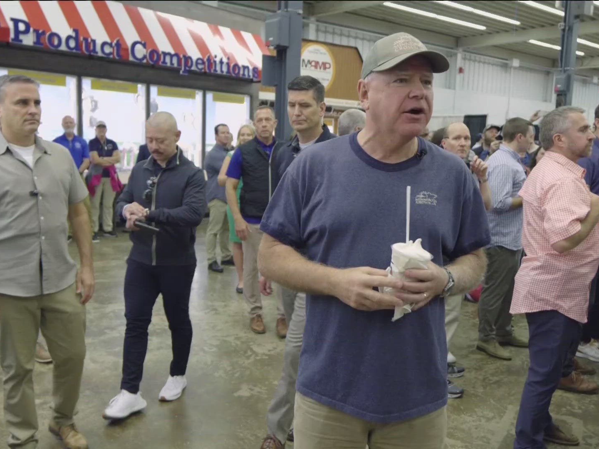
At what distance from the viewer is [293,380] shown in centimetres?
283

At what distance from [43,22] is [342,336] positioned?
8784 mm

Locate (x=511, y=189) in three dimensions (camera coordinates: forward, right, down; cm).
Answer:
(430, 164, -27)

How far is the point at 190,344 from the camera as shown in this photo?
370 centimetres

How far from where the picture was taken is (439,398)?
1.65 m

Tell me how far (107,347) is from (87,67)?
6535 millimetres

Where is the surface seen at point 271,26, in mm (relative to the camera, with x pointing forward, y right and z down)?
(5604, -278, -1996)

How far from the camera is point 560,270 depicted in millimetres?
2907

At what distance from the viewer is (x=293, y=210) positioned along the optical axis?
1712mm

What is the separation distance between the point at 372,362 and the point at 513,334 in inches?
150

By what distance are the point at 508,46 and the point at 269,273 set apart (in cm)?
2264

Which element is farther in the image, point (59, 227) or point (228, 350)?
point (228, 350)

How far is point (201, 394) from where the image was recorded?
12.3 ft

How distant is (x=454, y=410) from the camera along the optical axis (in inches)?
142

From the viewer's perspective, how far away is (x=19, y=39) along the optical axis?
825 cm

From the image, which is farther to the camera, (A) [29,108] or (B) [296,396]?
(A) [29,108]

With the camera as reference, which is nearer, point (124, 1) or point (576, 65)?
point (124, 1)

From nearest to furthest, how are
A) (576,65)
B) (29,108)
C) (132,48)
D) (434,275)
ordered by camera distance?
(434,275), (29,108), (132,48), (576,65)

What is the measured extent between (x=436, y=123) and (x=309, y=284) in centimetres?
1558

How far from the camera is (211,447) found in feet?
10.2

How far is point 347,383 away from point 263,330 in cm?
341

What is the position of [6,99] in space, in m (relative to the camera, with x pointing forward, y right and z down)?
(2.68, -1.41, -0.60)

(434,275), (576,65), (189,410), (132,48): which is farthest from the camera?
(576,65)
